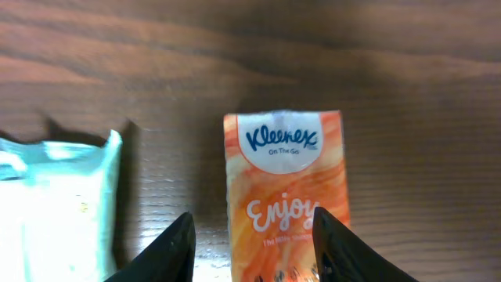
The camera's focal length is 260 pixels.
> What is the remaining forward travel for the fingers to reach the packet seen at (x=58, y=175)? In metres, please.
0.012 metres along the approach axis.
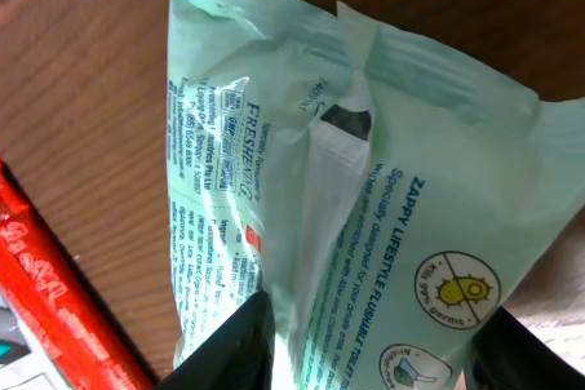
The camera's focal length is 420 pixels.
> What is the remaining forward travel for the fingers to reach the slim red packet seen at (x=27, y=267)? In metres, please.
0.040 metres along the approach axis.
